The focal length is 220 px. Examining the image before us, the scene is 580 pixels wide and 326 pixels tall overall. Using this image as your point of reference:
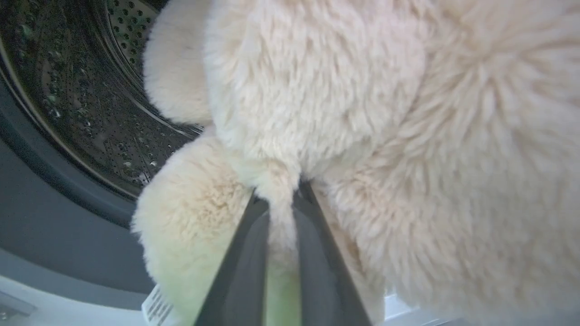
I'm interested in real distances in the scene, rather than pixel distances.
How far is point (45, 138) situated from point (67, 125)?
0.024m

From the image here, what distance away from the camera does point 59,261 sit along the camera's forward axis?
0.131 m

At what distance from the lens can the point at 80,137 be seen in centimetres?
16.5

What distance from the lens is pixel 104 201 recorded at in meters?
0.164

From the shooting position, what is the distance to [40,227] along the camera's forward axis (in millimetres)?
115

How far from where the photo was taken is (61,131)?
150 millimetres

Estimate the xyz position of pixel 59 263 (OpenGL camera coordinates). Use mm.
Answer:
(-146, -68, -133)

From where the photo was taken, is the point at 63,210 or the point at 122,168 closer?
the point at 63,210

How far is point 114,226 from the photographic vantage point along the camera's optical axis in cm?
15.9

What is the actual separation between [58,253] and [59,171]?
0.171ft

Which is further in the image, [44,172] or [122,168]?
[122,168]

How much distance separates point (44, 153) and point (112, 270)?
3.44 inches

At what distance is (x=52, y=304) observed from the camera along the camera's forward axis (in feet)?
0.538

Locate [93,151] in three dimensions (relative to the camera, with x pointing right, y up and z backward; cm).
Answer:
(-15.5, 0.5, -17.2)

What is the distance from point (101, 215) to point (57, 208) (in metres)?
0.029

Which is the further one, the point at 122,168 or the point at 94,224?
the point at 122,168

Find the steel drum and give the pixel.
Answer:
(68, 90)

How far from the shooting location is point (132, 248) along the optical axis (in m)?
0.160
